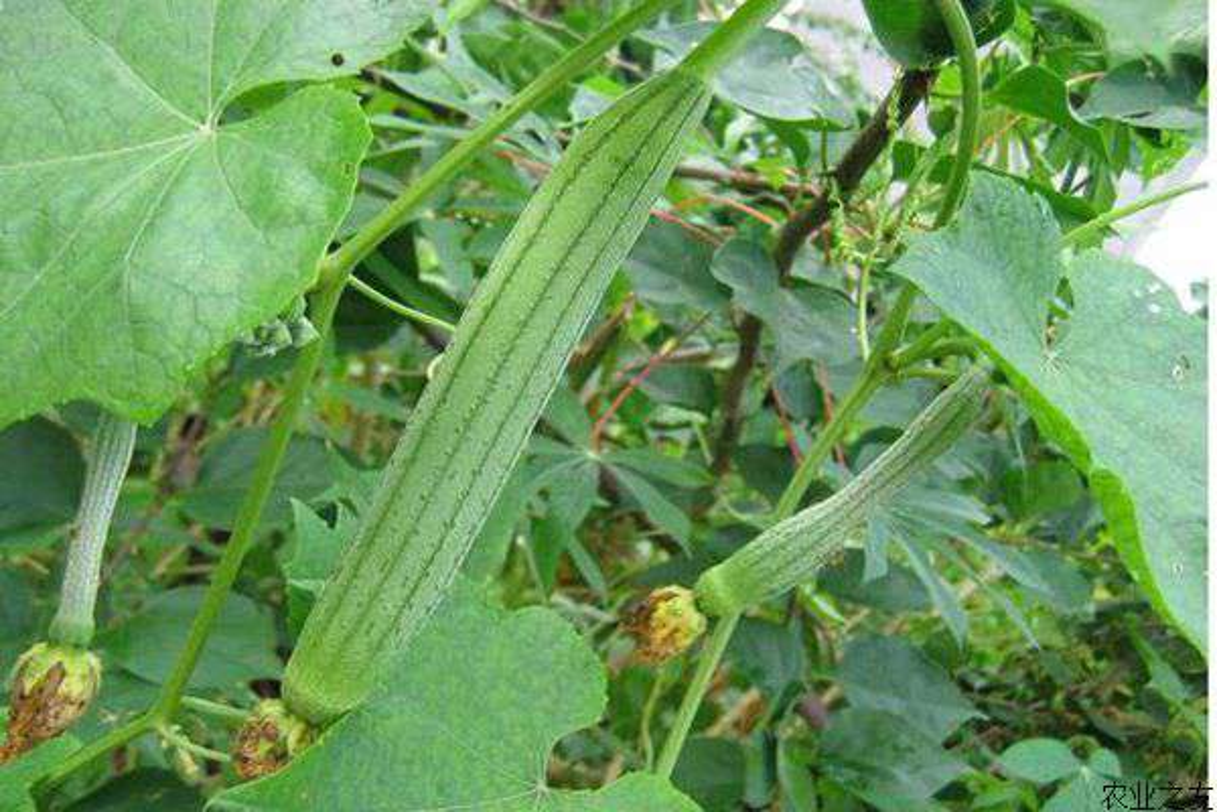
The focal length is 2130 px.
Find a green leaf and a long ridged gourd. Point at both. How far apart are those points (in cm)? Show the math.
Green leaf: at (1090, 378), depth ≈ 69.1 cm
Long ridged gourd: at (838, 510), depth ≈ 74.2 cm
Difference across the image ≈ 8.8 cm
Depth difference = 74.2 − 69.1 = 5.1 cm
Distance = √(difference across the image² + depth difference²) = √(8.8² + 5.1²) = 10.2 cm
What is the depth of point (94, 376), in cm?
62.4
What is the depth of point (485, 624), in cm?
74.3
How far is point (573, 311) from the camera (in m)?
0.621
